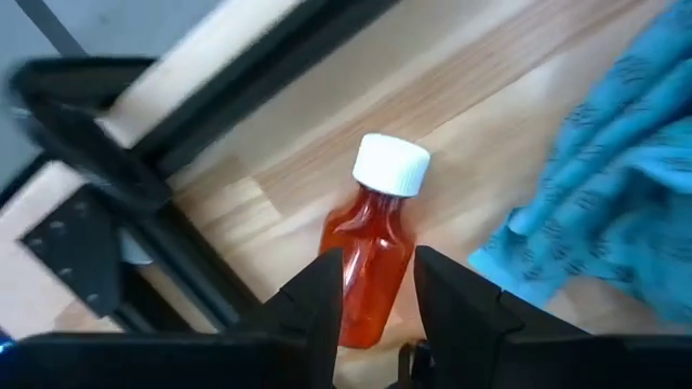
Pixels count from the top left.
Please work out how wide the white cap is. 2.9 centimetres.
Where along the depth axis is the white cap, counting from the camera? 14.0 centimetres.
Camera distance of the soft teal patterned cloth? 15.0 centimetres.
